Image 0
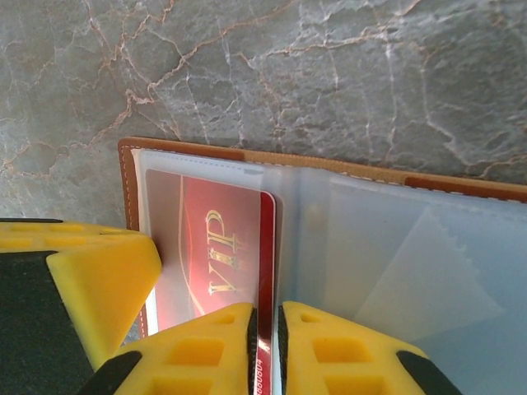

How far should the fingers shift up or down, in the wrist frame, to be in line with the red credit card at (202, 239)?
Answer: Up: 1.4 cm
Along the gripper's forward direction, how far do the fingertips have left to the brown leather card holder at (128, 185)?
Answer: 4.5 cm
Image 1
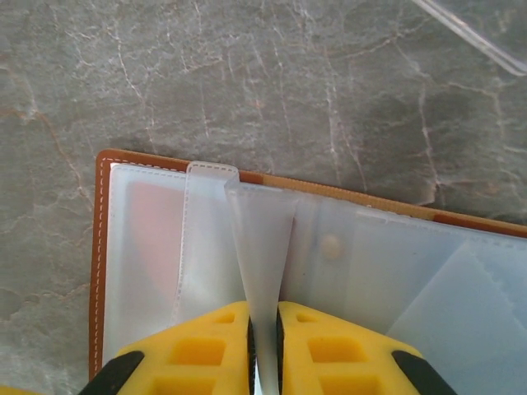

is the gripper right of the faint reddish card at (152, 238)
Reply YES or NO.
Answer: YES
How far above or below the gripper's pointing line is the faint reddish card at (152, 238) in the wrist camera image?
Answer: Up: 1.4 cm
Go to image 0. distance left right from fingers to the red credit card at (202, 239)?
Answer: Left: 2.1 cm
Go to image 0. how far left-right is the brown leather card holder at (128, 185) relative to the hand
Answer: Left: 5.4 cm
